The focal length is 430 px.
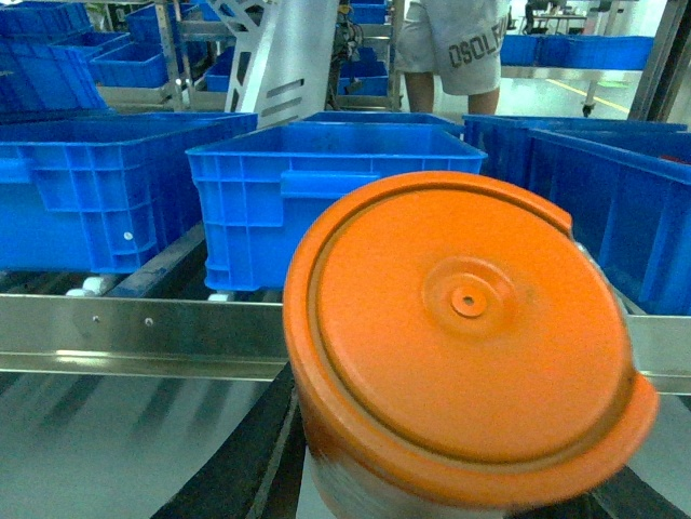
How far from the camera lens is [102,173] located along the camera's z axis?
1.632 ft

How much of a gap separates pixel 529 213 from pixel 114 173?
539mm

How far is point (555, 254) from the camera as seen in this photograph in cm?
6.4

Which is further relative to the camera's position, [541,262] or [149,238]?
[149,238]

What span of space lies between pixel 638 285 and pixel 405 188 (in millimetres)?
551

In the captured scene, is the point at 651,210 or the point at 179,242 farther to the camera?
the point at 179,242

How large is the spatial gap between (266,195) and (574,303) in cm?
43.1

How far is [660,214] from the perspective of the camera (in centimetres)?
46.6

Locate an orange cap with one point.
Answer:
(463, 324)

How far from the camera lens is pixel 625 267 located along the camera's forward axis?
0.532 metres

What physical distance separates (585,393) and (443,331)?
0.87 inches

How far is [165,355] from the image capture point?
490 millimetres

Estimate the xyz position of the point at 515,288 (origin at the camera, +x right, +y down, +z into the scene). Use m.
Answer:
(0.023, 0.003, 0.062)

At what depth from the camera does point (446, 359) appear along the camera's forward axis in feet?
0.200

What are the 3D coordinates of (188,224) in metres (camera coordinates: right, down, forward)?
(-0.263, -0.071, 0.691)

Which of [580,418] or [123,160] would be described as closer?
[580,418]

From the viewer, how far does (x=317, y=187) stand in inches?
17.64

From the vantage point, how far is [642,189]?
0.492m
